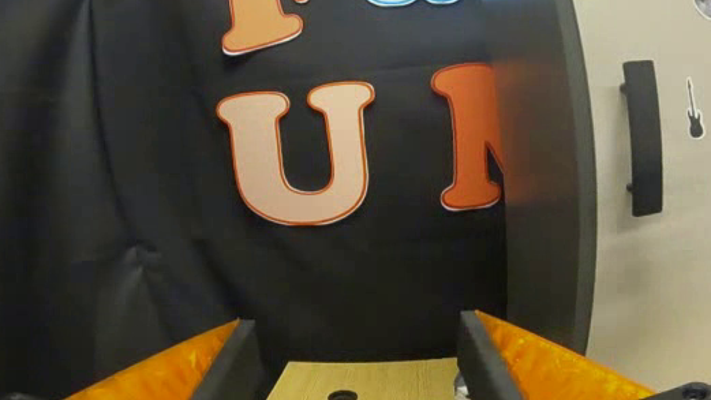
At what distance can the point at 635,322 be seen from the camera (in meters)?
0.361

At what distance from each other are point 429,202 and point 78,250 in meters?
0.690

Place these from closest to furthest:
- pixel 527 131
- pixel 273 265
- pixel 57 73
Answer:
pixel 527 131
pixel 57 73
pixel 273 265

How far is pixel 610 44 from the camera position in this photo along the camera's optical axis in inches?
12.28

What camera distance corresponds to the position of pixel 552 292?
1.530ft

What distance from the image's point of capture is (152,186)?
86.1 centimetres

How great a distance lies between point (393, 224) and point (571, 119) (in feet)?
1.766

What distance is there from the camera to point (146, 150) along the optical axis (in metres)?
0.847

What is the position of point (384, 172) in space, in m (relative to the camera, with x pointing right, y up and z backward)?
(0.055, 0.059, -0.842)

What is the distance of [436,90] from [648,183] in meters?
0.549

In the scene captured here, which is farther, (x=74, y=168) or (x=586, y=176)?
(x=74, y=168)

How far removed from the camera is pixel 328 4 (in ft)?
2.668

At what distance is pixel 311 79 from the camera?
2.721 feet

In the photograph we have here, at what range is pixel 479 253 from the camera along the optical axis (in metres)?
0.846

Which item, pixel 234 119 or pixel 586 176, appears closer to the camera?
pixel 586 176

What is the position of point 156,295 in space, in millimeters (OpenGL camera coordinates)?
(-433, -257, -881)

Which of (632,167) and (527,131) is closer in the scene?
(632,167)

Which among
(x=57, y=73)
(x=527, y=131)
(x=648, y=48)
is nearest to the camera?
(x=648, y=48)

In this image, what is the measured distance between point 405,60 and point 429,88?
7.7 centimetres

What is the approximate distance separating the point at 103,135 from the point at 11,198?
0.284 m

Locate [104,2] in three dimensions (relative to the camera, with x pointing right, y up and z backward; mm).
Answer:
(-589, 489, -787)

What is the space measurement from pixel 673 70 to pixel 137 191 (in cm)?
93.6

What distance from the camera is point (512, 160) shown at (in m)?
0.617
